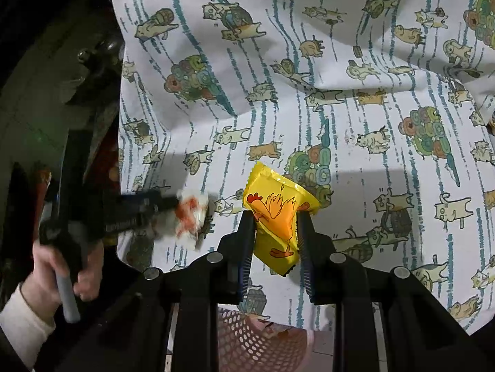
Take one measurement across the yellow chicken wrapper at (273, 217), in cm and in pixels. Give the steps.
Actual size ≈ 5.2 cm
Edges: (257, 257), (289, 179)
Size in pixels = √((289 − 257)² + (257 − 179)²) = 84 px
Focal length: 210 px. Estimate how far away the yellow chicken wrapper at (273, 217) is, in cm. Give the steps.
Depth = focal length × actual size / size in pixels = 210 × 5.2 / 84 = 13.0 cm
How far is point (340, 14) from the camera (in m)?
0.182
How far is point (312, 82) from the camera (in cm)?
23.0
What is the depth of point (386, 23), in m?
0.200
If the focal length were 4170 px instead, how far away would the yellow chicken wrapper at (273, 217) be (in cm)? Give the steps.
Depth = focal length × actual size / size in pixels = 4170 × 5.2 / 84 = 258.1 cm
